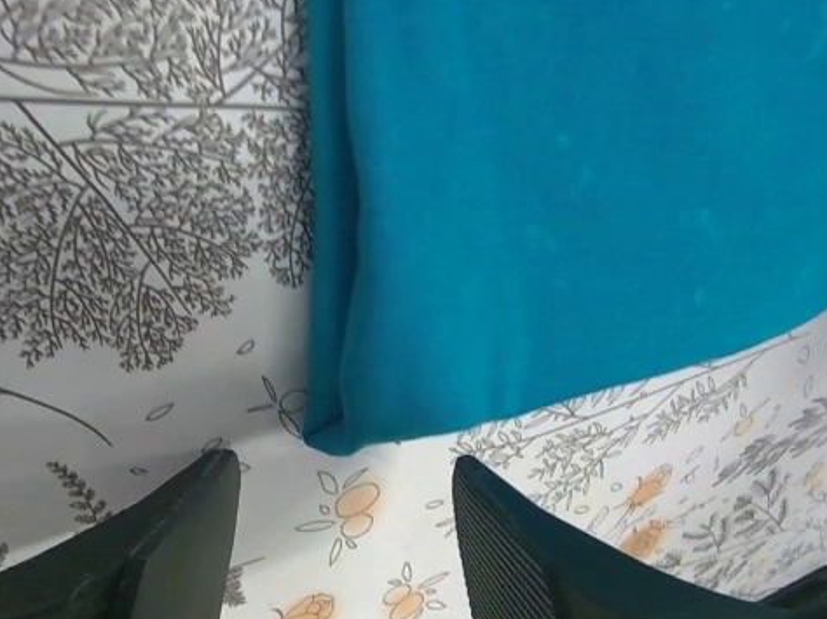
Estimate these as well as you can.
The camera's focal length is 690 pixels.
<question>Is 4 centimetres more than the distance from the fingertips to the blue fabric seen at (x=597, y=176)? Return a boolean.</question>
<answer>false</answer>
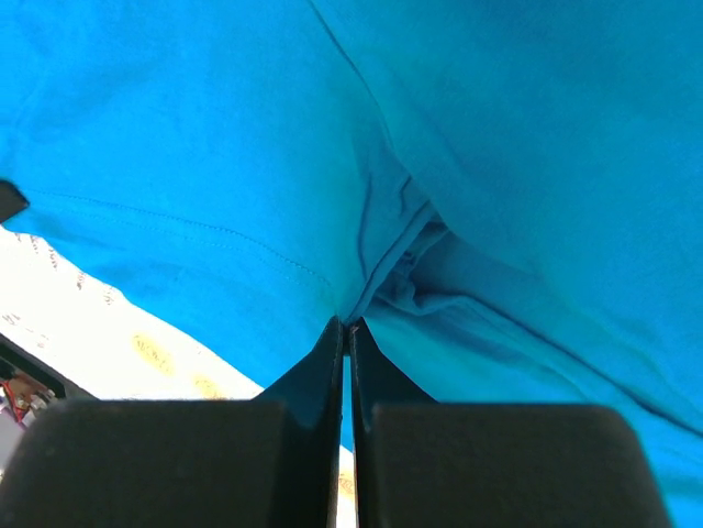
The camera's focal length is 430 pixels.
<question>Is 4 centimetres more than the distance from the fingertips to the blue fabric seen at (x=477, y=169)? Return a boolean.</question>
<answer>false</answer>
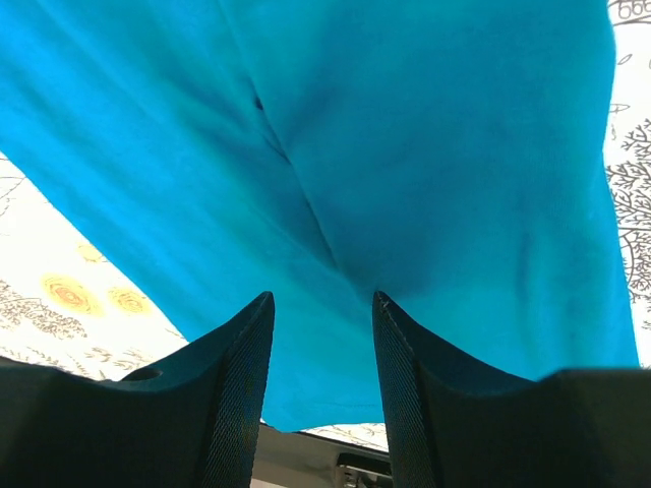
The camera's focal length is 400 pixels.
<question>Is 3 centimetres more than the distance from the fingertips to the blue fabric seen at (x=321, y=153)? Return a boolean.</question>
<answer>false</answer>
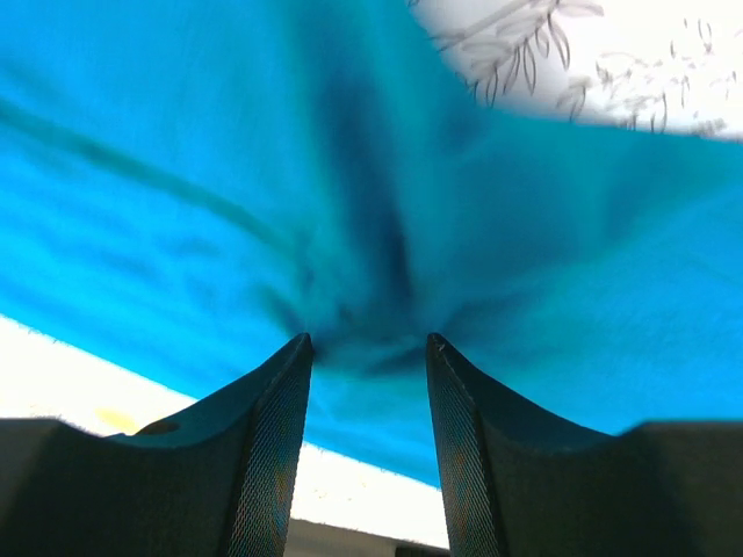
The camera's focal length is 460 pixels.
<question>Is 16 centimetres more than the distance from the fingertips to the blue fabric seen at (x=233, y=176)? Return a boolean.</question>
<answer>true</answer>
